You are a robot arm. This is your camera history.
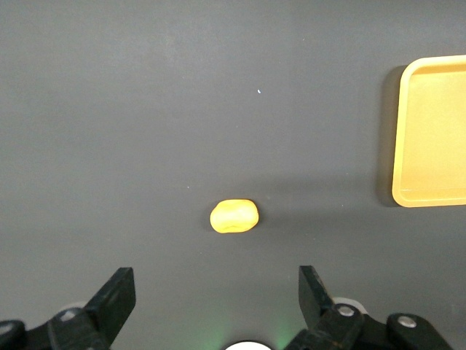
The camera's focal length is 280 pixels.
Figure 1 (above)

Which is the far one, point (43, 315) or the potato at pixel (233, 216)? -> point (43, 315)
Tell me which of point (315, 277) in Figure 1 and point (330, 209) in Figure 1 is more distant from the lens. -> point (330, 209) in Figure 1
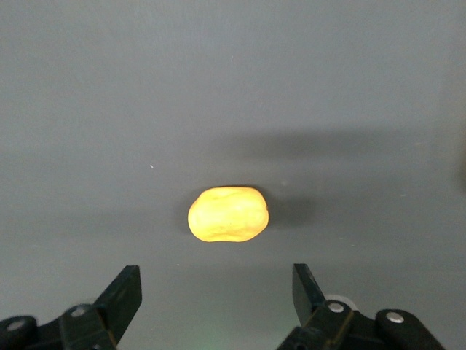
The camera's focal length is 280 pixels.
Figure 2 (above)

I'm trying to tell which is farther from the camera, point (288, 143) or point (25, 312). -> point (25, 312)
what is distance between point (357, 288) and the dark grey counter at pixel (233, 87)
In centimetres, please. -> approximately 32.6 cm
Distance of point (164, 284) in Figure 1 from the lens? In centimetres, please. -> approximately 61.4 cm
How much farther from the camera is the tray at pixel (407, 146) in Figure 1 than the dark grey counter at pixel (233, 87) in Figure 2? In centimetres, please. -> 22.1 cm
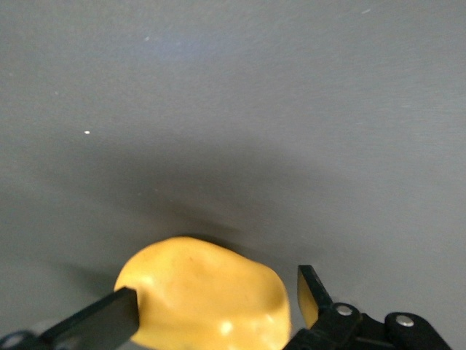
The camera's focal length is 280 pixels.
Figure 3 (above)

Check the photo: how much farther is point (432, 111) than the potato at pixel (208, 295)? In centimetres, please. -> approximately 2.8 cm
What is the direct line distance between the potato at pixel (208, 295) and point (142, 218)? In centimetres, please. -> approximately 5.8 cm
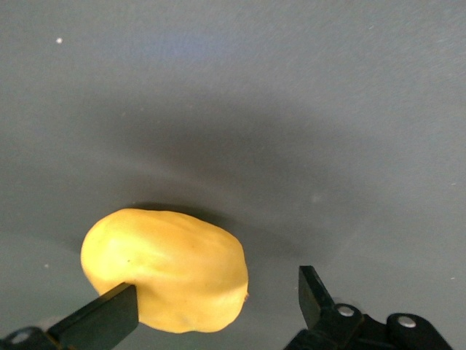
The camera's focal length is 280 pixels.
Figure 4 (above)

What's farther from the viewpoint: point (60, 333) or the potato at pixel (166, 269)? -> the potato at pixel (166, 269)
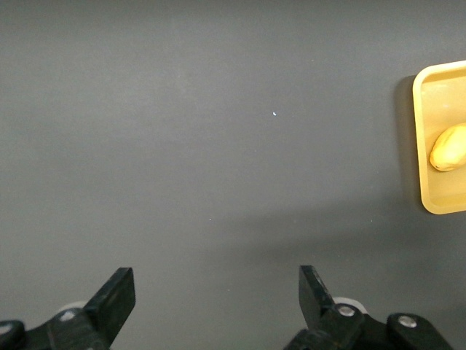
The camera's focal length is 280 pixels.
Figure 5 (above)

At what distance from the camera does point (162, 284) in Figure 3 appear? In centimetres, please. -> approximately 13.5 cm
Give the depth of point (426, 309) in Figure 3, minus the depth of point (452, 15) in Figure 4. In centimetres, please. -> 8.6 cm
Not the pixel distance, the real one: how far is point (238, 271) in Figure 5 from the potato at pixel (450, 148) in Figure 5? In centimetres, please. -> approximately 43.5 cm
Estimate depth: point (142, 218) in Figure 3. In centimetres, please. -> approximately 16.1 cm
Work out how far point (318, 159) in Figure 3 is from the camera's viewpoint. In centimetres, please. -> approximately 16.4 cm
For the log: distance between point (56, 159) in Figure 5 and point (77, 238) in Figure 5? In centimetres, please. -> approximately 15.2 cm
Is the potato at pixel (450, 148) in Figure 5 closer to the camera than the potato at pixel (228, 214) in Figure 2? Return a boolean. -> false
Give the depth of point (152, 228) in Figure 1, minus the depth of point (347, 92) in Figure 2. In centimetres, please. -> 27.8 cm
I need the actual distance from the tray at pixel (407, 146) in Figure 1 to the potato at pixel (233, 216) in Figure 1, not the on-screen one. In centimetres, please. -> approximately 35.0 cm
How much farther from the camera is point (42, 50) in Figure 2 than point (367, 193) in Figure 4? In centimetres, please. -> 11.2 cm
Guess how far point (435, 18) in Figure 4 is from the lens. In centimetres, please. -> approximately 13.5 cm
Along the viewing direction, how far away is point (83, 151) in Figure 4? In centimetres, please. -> approximately 15.2 cm
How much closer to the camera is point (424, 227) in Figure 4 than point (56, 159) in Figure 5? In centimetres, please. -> 30.9 cm
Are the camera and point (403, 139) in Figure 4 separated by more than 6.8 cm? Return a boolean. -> true
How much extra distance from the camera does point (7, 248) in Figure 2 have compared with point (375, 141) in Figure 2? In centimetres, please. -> approximately 6.0 cm
